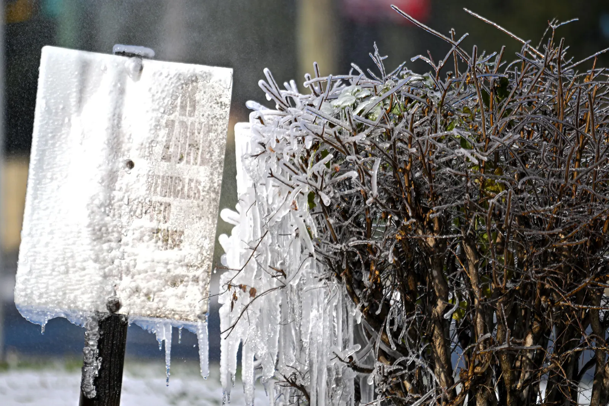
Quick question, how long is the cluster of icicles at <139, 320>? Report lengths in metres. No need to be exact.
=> 0.3
